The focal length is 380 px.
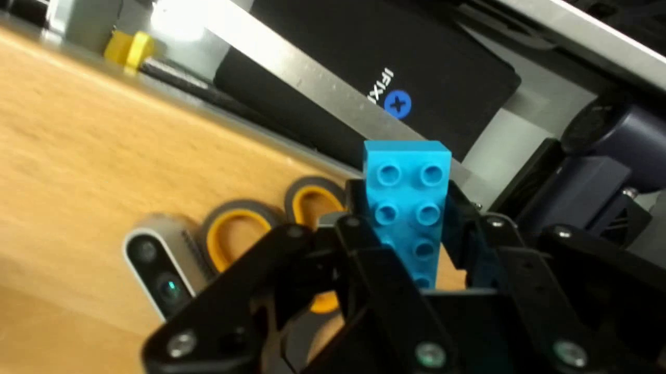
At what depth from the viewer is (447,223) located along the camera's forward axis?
0.156 metres

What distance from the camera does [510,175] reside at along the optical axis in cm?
36.9

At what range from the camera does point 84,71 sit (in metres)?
0.177

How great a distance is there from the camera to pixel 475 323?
0.283ft

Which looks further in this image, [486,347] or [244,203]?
[244,203]

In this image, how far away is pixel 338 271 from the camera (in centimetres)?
11.9

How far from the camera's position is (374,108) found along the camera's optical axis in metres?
0.312

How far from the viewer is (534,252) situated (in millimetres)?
103

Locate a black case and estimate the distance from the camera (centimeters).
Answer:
(458,78), 30.6 centimeters

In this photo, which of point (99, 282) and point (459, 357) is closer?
point (459, 357)

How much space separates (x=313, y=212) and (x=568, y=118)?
0.956 feet

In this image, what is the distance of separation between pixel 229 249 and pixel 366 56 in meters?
0.195

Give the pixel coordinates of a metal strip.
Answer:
(312,79)

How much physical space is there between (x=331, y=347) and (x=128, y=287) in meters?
0.165

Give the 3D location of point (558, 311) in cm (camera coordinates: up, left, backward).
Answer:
(-2.6, -4.7, -8.1)

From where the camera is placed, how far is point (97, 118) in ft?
0.593

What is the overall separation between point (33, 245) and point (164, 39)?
19.1cm

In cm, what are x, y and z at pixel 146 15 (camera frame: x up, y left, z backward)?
(13.8, 15.1, -30.6)

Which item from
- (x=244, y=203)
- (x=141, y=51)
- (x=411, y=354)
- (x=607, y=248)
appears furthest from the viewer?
(x=141, y=51)
